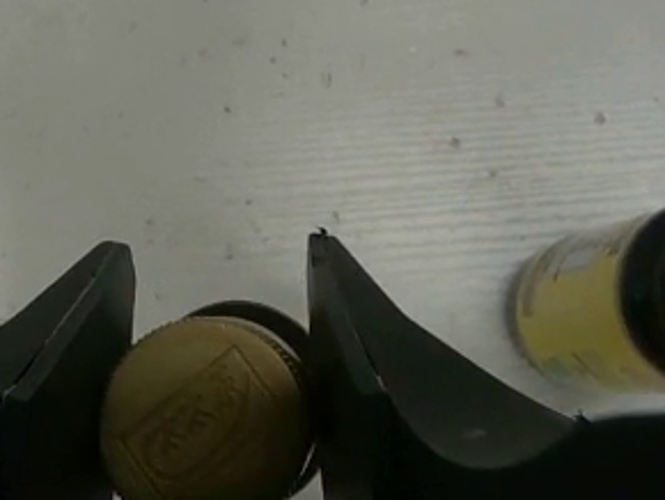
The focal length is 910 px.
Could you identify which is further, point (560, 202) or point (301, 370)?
point (560, 202)

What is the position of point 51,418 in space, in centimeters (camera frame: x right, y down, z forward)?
(-2.9, 1.7, 9.3)

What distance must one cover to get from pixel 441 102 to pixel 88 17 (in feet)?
0.40

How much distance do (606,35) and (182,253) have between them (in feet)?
0.50

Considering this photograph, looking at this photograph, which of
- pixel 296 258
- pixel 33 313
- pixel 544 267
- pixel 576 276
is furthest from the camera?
pixel 296 258

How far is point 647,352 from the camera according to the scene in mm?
177

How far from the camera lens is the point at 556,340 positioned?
237 millimetres

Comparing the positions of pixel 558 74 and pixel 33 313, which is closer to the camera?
pixel 33 313

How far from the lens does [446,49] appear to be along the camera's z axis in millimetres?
290

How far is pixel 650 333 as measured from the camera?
17.4 cm

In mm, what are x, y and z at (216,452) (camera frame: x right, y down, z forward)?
(-14, 24, 108)

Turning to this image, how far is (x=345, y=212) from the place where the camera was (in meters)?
0.28

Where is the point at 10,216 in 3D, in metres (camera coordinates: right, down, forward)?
(-0.104, -0.011, 0.284)

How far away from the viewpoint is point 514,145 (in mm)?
286

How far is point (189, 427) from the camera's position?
109 millimetres

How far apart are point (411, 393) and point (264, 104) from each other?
213 millimetres

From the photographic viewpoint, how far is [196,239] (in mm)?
283

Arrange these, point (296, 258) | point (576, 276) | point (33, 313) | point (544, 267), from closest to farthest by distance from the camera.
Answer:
point (33, 313)
point (576, 276)
point (544, 267)
point (296, 258)

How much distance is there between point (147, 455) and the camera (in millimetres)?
109

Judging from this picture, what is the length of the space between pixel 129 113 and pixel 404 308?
10.7 cm

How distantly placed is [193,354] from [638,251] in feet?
0.34

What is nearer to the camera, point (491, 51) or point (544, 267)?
point (544, 267)

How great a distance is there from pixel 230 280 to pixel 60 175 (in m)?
0.07
